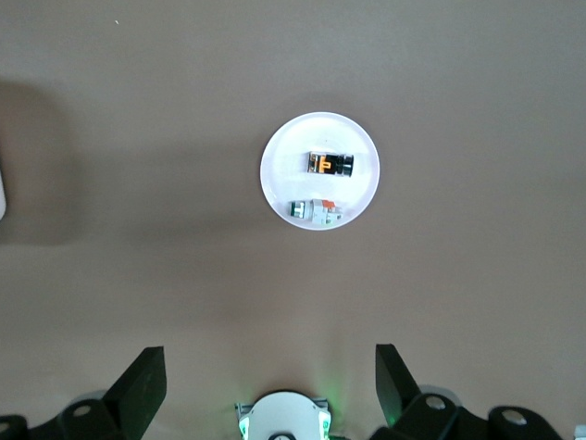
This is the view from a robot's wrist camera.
In terms of distance to the camera, between pixel (548,269) and pixel (32,60) the larger belongs to pixel (548,269).
The Euclidean distance from pixel (32,60) to pixel (472,110) measures 650 mm.
Straight-line distance, pixel (548,269) to pixel (410,273): 250 mm.
